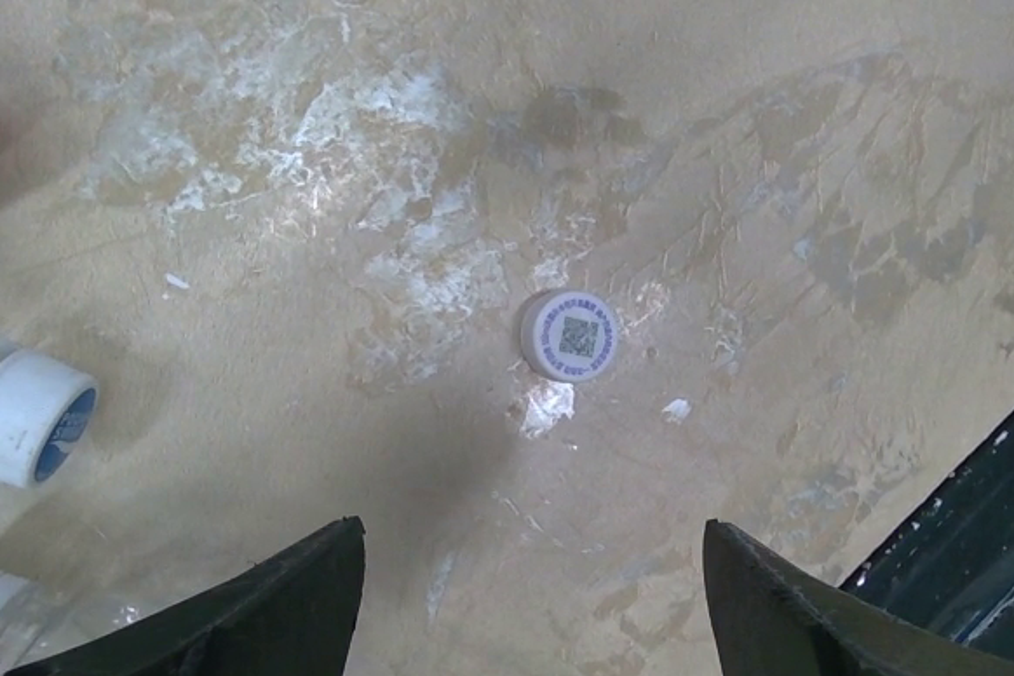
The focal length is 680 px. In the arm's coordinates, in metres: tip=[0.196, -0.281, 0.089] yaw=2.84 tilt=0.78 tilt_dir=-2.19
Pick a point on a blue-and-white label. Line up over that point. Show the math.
Blue-and-white label: pixel (72, 425)
Going straight down, the gripper lands at: (470, 473)
Offset right in the picture ≈ -0.100 m
Offset up in the picture ≈ 0.022 m
Picture right, in the arm's axes = (cos(yaw), sin(yaw)) = (cos(2.84), sin(2.84)) = (-0.955, 0.297)
Picture up, in the arm's axes = (-sin(yaw), cos(yaw)) = (-0.297, -0.955)
Move = offset right × picture right + offset up × picture up = -0.100 × (-0.955, 0.297) + 0.022 × (-0.297, -0.955) = (0.089, -0.051) m
Goal = tip + move = (0.196, -0.281) + (0.089, -0.051) = (0.285, -0.332) m
Length of the move = √(0.089² + (-0.051)²) = 0.103 m
Already lined up (within 0.02 m)? 0.103 ≥ 0.02, so no
